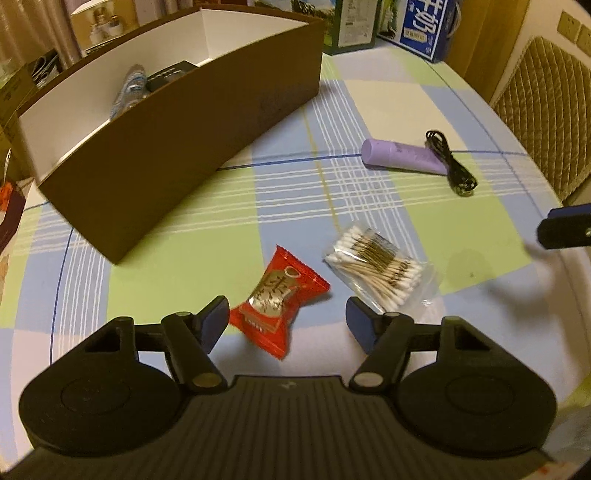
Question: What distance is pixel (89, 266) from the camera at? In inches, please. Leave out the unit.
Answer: 8.8

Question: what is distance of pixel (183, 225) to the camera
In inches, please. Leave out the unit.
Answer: 9.8

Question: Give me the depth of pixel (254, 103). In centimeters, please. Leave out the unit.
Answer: 26.5

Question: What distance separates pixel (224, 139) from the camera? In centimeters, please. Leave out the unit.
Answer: 26.3

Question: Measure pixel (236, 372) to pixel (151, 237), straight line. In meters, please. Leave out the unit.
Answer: 0.148

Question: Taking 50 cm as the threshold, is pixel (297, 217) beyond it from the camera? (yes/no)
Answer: No.

